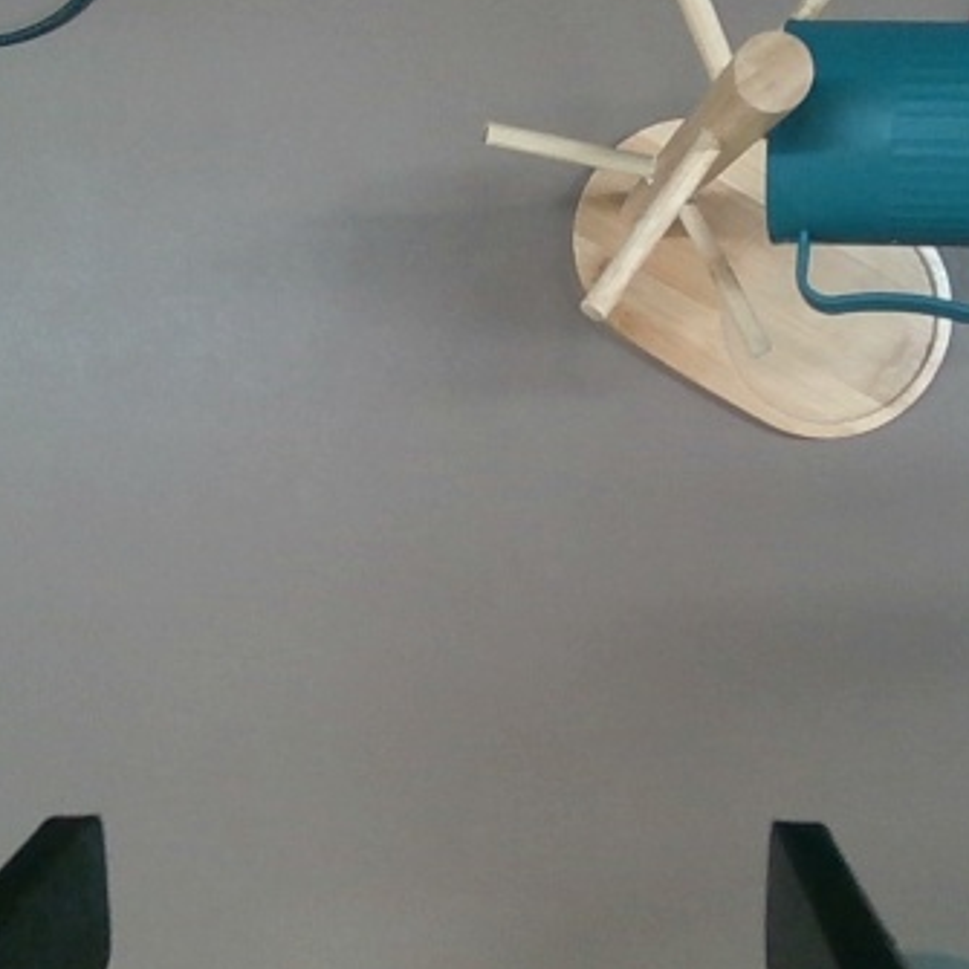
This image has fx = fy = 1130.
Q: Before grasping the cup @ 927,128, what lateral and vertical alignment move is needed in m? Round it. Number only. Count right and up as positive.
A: 0.15, 0.15
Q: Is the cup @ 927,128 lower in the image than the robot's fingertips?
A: no
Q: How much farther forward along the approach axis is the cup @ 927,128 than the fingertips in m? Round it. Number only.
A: 0.21
